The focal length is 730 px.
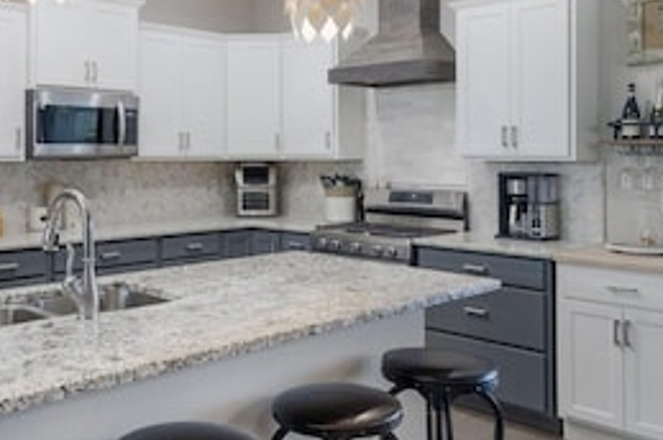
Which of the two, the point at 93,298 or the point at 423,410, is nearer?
the point at 93,298

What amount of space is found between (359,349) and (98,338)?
3.80 feet

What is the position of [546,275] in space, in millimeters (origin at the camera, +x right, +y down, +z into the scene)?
(1057, 259, 3924)

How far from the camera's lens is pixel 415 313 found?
301cm

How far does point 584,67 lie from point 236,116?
95.5 inches

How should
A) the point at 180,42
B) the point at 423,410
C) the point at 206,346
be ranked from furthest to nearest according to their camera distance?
the point at 180,42 → the point at 423,410 → the point at 206,346

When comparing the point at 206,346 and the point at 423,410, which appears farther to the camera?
the point at 423,410

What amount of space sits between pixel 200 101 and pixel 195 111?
89mm

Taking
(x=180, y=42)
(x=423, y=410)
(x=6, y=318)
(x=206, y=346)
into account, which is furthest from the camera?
(x=180, y=42)

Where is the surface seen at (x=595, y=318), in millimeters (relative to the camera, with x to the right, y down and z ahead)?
(1239, 455, 3796)

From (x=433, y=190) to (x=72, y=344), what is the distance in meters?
3.50

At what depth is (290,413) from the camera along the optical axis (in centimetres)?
220

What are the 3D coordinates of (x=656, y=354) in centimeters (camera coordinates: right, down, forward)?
(145, 59, 364)

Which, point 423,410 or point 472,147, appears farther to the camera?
point 472,147

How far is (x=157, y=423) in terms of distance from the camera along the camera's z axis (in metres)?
2.08

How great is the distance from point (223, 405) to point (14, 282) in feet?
7.07

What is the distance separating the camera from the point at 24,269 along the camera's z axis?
155 inches

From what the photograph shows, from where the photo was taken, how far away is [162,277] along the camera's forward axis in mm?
2708

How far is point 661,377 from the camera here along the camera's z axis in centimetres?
363

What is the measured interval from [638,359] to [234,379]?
2.19 meters

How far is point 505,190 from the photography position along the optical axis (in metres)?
4.52

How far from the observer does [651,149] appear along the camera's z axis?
4.16 meters

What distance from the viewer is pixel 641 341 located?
368 centimetres
